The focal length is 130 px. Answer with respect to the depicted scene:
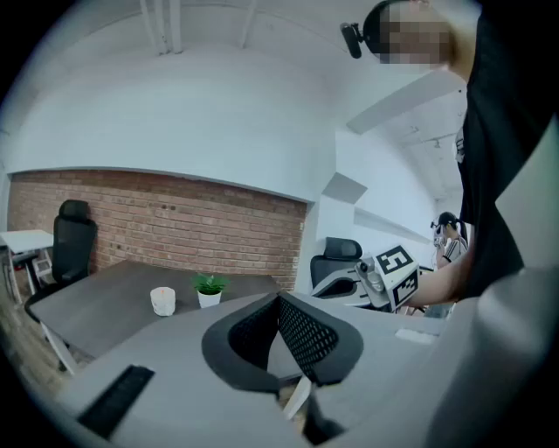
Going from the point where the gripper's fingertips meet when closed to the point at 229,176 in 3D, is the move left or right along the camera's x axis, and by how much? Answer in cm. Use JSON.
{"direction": "left", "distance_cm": 33.5}

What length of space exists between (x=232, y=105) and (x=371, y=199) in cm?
168.5

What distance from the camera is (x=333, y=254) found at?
0.91 meters

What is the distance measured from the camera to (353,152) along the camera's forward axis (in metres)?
0.93

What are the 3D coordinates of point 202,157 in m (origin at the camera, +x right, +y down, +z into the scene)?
(-0.500, -0.432, 0.738)

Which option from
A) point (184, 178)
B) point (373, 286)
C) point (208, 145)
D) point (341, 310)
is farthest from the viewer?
point (184, 178)

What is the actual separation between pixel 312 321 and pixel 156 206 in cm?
113.2

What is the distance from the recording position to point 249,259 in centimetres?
100.4

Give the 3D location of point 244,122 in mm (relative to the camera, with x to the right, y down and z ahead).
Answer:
(-258, -751, 823)

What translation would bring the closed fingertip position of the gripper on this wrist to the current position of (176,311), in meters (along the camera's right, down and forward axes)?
(-0.443, 0.318, 0.307)

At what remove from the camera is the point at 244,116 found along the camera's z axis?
82.1 centimetres

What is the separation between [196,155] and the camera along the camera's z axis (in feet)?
2.38

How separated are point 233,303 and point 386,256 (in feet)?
0.78

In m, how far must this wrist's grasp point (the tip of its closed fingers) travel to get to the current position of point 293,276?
1.13

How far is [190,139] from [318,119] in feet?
3.68

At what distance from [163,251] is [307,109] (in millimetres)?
1703

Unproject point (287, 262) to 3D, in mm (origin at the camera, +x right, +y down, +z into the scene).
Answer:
(77, 333, 1126)

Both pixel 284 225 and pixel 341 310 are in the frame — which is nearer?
pixel 341 310

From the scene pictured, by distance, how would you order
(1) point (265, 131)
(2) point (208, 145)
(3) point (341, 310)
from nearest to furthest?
(3) point (341, 310)
(2) point (208, 145)
(1) point (265, 131)

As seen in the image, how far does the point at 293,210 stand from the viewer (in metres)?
1.14

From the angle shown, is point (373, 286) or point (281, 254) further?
point (281, 254)

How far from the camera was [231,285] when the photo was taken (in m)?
0.78

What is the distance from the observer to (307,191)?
40.21 inches

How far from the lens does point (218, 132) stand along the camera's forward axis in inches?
30.08

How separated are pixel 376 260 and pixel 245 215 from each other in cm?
90.8

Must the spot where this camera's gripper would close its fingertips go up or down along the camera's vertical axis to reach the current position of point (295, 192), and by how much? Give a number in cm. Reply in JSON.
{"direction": "up", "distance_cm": 29.1}

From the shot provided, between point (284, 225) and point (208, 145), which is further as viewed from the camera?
point (284, 225)
